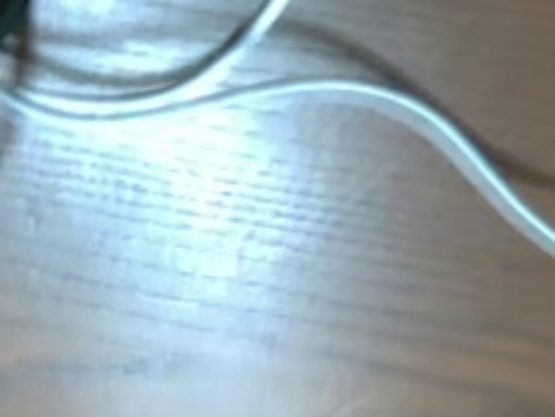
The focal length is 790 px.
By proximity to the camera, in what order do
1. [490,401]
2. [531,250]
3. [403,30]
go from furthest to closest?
[490,401], [531,250], [403,30]

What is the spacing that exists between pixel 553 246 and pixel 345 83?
68 mm

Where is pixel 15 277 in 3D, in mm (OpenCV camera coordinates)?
(-67, 18, 206)

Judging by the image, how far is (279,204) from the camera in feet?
0.619

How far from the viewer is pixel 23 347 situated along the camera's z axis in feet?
0.723

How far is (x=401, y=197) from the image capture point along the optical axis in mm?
186

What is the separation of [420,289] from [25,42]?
111 millimetres

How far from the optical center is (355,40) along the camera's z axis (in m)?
0.164

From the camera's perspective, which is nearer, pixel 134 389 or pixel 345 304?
pixel 345 304

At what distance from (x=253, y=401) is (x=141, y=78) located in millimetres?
103

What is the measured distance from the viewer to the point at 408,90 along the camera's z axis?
0.170 m

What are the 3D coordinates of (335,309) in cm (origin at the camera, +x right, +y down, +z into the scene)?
(1.6, 2.6, 20.6)

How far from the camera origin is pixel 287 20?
163 mm

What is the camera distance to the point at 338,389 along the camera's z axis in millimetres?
224

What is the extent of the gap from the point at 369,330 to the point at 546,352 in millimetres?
49

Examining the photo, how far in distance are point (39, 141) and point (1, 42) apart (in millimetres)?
24

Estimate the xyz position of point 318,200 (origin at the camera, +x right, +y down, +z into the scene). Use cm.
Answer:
(1.0, -0.2, 18.8)

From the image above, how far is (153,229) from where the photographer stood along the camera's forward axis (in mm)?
195

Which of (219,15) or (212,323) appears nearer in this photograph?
(219,15)

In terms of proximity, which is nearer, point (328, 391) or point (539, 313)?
point (539, 313)

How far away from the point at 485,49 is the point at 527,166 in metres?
0.032

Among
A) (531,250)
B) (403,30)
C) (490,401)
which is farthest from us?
(490,401)

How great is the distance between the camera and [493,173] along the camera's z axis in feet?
0.591
